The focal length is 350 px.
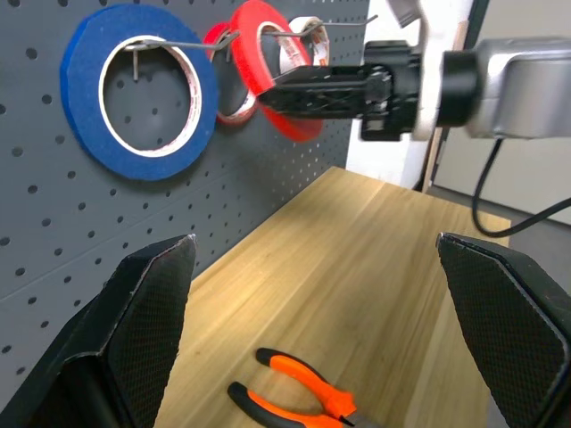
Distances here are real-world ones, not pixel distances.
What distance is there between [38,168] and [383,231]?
1.263 feet

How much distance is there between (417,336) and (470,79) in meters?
0.232

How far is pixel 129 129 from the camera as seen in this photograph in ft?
0.832

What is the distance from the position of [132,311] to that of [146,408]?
0.067 ft

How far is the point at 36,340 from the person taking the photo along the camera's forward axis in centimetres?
25.5

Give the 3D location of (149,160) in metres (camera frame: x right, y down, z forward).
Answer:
(-0.102, -0.042, 0.265)

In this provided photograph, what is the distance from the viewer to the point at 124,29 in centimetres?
21.7

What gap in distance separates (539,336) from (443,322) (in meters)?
0.322

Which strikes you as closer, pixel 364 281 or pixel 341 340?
pixel 341 340

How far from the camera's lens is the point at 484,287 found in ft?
0.253

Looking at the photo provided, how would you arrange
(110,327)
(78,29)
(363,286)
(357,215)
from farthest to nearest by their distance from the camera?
(357,215) → (363,286) → (78,29) → (110,327)

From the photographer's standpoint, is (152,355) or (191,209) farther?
(191,209)

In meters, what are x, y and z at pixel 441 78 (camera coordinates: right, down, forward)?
(0.100, -0.088, 0.223)

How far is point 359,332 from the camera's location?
0.333 metres

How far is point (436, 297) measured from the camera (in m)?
0.376

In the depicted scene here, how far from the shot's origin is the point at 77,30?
202 millimetres

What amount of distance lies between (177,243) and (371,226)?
0.413 metres

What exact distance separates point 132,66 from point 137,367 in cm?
23.1

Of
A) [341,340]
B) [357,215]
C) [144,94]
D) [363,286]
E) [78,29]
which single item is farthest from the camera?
[357,215]

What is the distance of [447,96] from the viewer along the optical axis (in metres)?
0.226

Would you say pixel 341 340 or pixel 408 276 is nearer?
pixel 341 340

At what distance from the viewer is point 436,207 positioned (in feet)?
1.766

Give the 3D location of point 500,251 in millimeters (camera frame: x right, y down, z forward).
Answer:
(48, 8, 77)
